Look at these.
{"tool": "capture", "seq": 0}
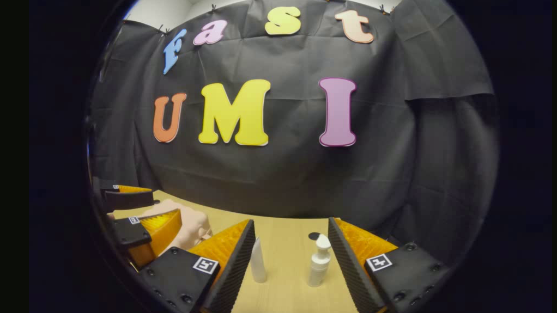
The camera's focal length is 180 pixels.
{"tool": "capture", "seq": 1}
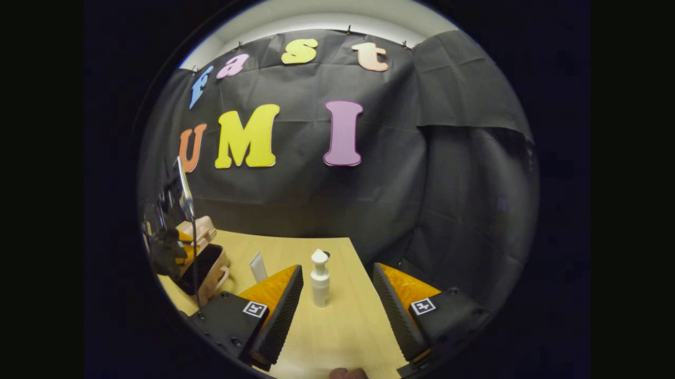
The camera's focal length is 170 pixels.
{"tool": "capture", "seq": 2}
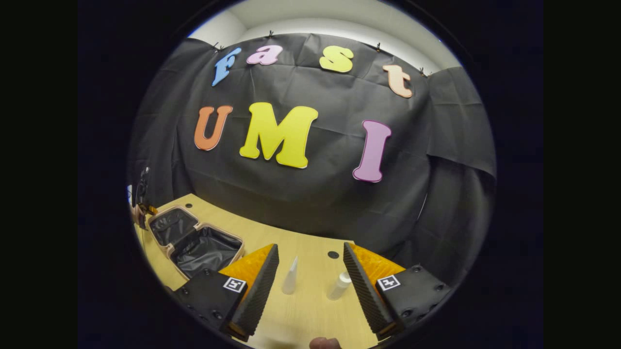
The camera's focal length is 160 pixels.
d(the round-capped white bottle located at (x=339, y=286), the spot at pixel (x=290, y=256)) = 0.28 m
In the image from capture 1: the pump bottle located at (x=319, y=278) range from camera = 0.37 m
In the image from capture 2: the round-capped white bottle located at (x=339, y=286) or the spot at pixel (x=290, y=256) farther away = the spot at pixel (x=290, y=256)
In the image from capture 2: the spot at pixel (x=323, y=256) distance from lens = 0.64 m
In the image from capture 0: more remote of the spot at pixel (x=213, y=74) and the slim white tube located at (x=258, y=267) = the spot at pixel (x=213, y=74)
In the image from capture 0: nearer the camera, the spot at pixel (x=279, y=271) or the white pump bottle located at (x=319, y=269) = the white pump bottle located at (x=319, y=269)
